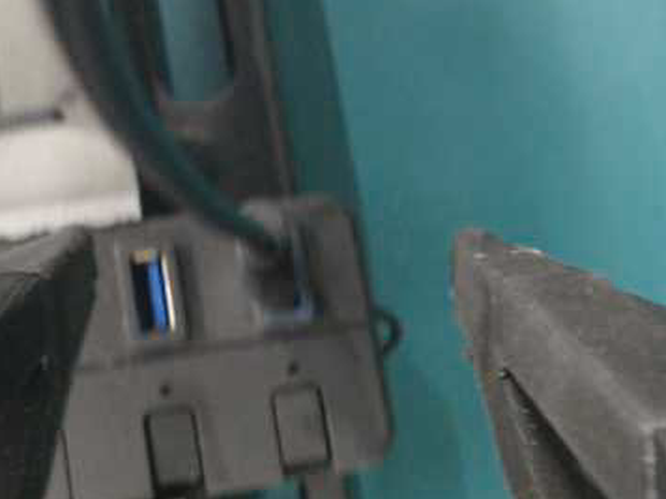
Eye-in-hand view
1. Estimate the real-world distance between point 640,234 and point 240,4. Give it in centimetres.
9.9 cm.
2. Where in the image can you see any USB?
285,262
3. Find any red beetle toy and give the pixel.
No red beetle toy in view.
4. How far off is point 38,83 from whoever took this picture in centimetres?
22.6 cm.
